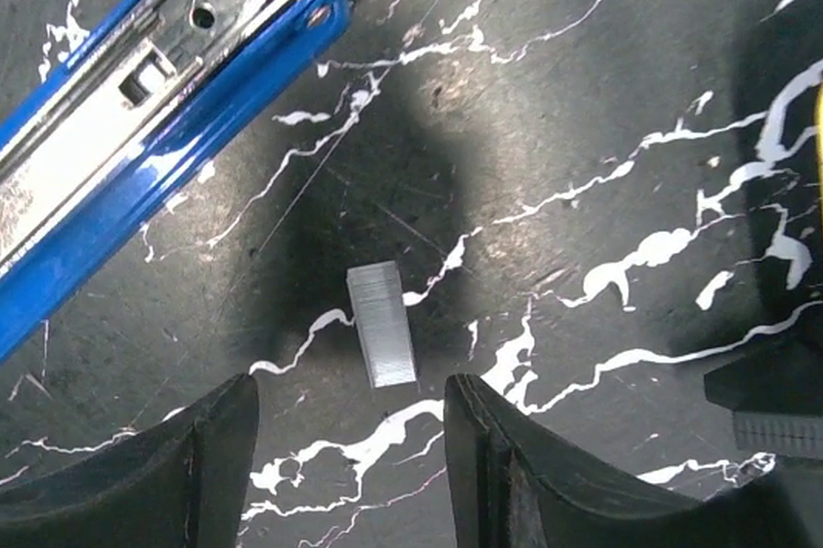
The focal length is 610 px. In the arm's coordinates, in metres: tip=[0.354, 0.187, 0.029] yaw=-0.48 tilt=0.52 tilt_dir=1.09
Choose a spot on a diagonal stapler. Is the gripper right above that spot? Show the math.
Diagonal stapler: at (230, 17)
Going straight down, the gripper lands at: (352, 360)
Gap right in the picture ≈ -0.021 m
Gap up in the picture ≈ 0.081 m
Picture right, in the arm's axes = (cos(yaw), sin(yaw)) = (cos(-0.48), sin(-0.48)) = (0.887, -0.462)
Picture up, in the arm's axes = (-sin(yaw), cos(yaw)) = (0.462, 0.887)
Move = gap right × picture right + gap up × picture up = -0.021 × (0.887, -0.462) + 0.081 × (0.462, 0.887) = (0.019, 0.082) m
Target = tip + move = (0.354, 0.187) + (0.019, 0.082) = (0.373, 0.269) m
Length of the move = √(0.019² + 0.082²) = 0.084 m
Lined up (within 0.02 m)? 0.084 ≥ 0.02, so no
